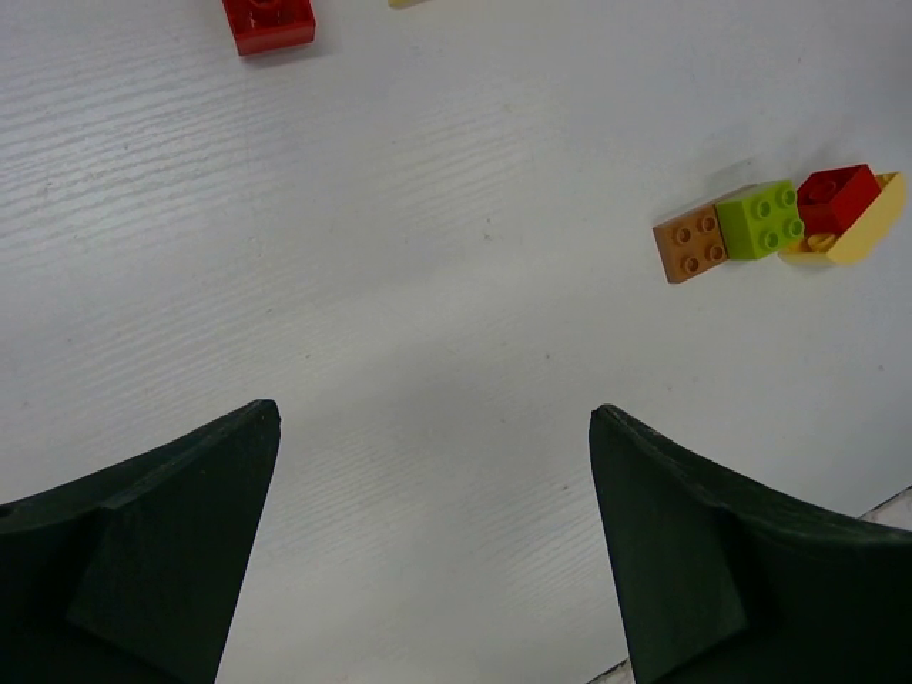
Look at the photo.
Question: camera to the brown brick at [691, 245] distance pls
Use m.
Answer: 0.290 meters

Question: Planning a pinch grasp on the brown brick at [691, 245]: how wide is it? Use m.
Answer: 0.035 meters

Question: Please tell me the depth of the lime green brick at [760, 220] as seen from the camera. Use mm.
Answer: 274 millimeters

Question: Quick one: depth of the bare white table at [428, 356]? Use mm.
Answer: 267 millimeters

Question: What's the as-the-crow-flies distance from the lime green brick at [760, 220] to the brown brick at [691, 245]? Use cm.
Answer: 3.3 centimeters

